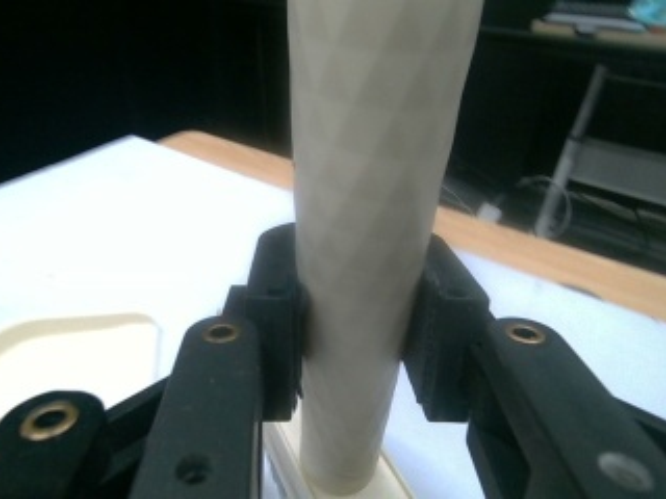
How far is the brush handle at column 369, row 208 from where the picture was taken, in cm? Answer in JSON.
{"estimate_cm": 6.9}

depth from camera for the spot at column 180, row 125
I need it in cm. Answer in JSON.
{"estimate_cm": 145.3}

The spot at column 598, row 94 or the spot at column 598, row 317: which one is nearer the camera? Answer in JSON.
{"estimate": "spot at column 598, row 317"}

Please tell me the depth of the spot at column 473, row 319 as seen from the camera. I need it in cm. Answer in JSON.
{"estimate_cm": 7.8}

The spot at column 571, row 121 closer than 100 cm to the lens? Answer in JSON.
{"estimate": false}

